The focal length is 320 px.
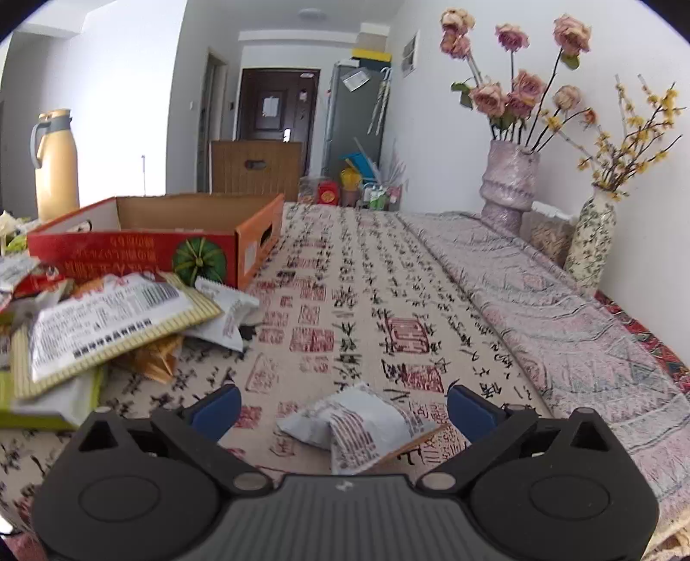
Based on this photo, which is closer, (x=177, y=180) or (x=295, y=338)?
(x=295, y=338)

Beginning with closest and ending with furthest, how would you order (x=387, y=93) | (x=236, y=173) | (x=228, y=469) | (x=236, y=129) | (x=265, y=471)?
(x=228, y=469) → (x=265, y=471) → (x=236, y=173) → (x=387, y=93) → (x=236, y=129)

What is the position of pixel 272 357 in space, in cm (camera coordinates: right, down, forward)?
(-5.6, 3.4, 23.9)

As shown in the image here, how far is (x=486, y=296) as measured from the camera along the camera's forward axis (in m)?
0.353

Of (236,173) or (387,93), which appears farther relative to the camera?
(387,93)

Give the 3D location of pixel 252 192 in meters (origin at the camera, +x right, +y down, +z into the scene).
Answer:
(-0.396, -0.504, 1.246)

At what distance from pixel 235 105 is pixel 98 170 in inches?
97.32

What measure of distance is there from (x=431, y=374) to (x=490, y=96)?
52.5cm

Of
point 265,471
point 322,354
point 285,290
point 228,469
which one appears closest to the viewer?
point 228,469

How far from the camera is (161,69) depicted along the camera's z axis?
188.9 centimetres

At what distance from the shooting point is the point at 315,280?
371 mm

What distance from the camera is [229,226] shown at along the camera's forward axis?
1.596 feet

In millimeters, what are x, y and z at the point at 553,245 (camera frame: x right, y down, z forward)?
(389, -125, 503)

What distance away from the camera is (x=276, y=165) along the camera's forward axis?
1250mm

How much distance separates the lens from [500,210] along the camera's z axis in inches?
25.67

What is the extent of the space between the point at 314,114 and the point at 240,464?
5.088 meters

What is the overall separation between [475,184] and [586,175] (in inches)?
22.71

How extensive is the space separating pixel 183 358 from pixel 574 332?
40.5 centimetres

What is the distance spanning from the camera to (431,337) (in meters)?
0.288

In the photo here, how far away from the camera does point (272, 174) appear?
49.39 inches

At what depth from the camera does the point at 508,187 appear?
0.608m

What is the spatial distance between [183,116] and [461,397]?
3496 mm

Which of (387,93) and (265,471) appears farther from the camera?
(387,93)
